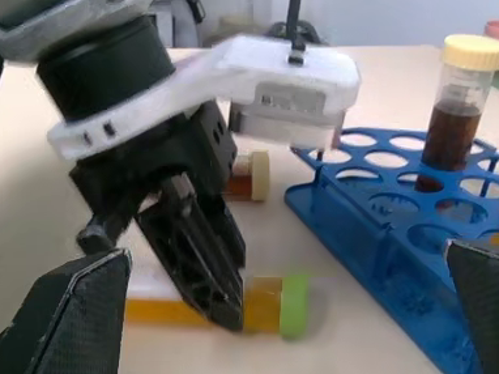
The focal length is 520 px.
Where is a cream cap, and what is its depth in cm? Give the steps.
Location: (260, 177)
Edge pixels: (259, 150), (261, 200)
Size in the image = sqrt((261 - 259)^2 + (200 - 150)^2) = 50 px
True size ≈ 3.4 cm
Depth = focal length * true size / size in the image = 520 * 3.4 / 50 = 35.4 cm
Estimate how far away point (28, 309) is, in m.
0.07
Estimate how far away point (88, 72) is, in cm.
18.3
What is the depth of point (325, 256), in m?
0.31
